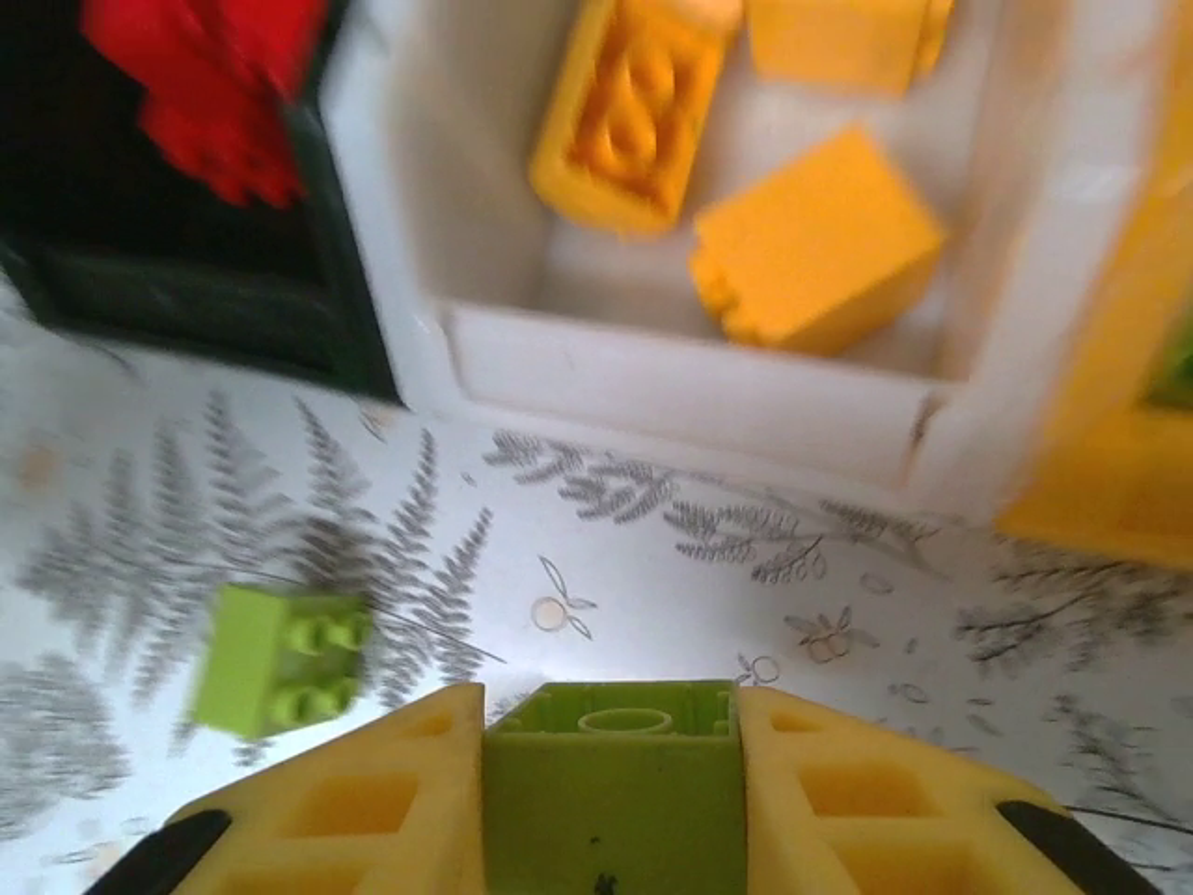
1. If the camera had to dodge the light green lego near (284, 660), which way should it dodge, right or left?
right
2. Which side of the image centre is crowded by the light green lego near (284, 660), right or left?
left
